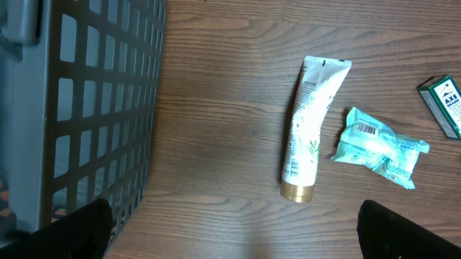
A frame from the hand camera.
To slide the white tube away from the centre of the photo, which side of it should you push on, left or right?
left
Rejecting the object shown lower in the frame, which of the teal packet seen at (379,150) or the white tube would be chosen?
the white tube
